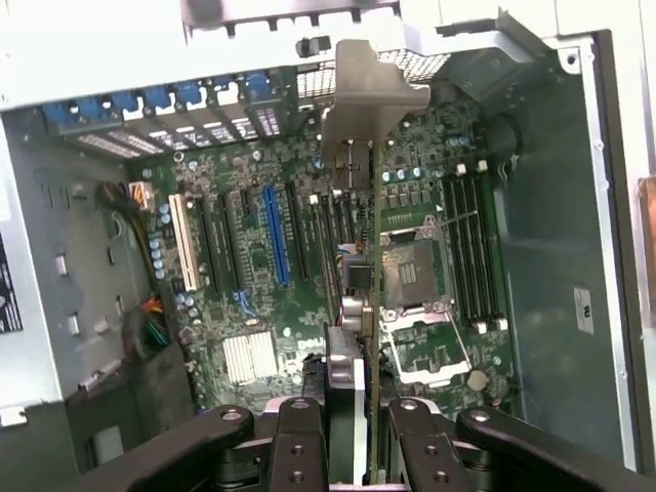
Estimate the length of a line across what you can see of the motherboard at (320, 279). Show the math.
Physical span: about 31.0 cm
Edge pixels: (172, 317), (496, 236)
Apparent span = sqrt((496 - 172)^2 + (317 - 236)^2) = 334 px
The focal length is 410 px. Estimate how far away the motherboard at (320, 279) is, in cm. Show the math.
Distance = focal length * physical span / apparent span = 410 * 31.0 / 334 = 38.1 cm
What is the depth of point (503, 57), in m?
0.25
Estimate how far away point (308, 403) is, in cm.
10.9
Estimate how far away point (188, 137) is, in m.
0.32
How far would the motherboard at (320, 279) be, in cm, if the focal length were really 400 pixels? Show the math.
Distance = focal length * physical span / apparent span = 400 * 31.0 / 334 = 37.1 cm
